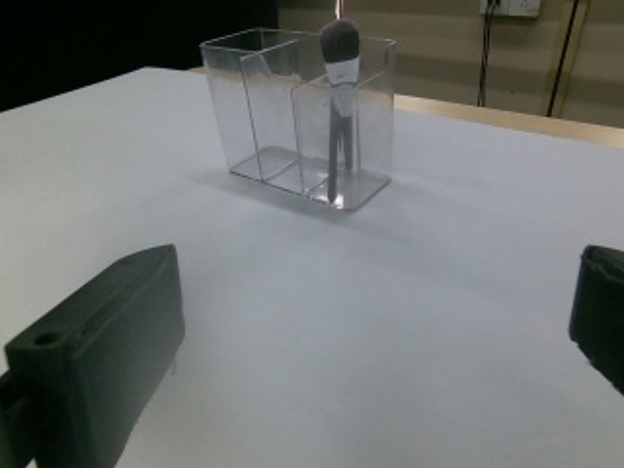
Weighing the spot at pixel (502, 129) against the spot at pixel (143, 110) for camera distance, the nearer is the spot at pixel (502, 129).
The spot at pixel (406, 297) appears at a camera distance of 22.2 cm.
Of the two, the spot at pixel (121, 186) and the spot at pixel (309, 408), the one nearest the camera is the spot at pixel (309, 408).
From where the picture was taken, the spot at pixel (564, 162) is about 32.1 cm away.
Measured in 3D, the distance from the spot at pixel (564, 162) to the spot at pixel (535, 112) is 122.5 cm.
Relative to the camera, the spot at pixel (535, 112) sits at a depth of 136.0 cm.
Measured point to point, the spot at pixel (143, 110) and the spot at pixel (309, 408) are 43.7 cm apart.
